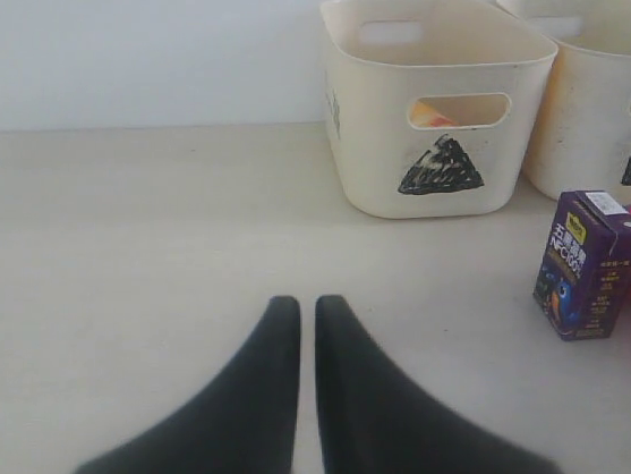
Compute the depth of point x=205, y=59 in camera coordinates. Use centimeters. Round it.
64cm
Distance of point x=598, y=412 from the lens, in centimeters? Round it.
34cm
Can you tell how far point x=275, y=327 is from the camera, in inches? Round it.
4in
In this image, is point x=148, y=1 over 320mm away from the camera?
yes
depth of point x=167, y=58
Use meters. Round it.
0.63m
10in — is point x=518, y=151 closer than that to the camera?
no
